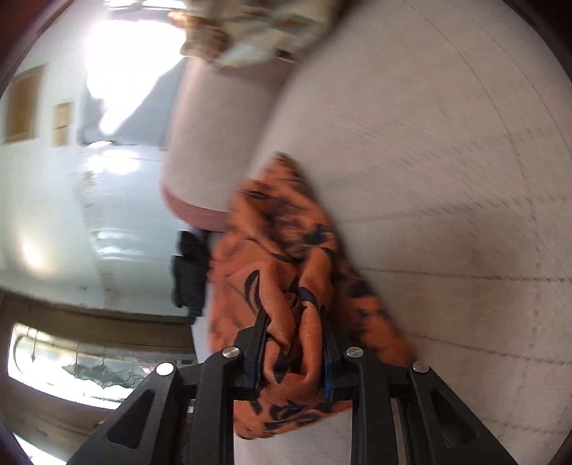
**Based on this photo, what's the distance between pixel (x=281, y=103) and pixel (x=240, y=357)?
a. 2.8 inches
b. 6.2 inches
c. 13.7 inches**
c

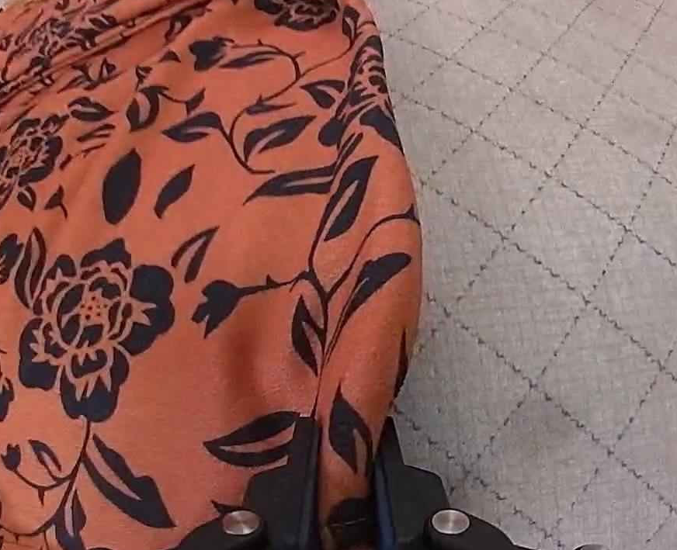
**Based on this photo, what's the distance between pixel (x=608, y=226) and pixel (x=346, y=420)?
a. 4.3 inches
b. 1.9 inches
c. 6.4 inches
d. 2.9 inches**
a

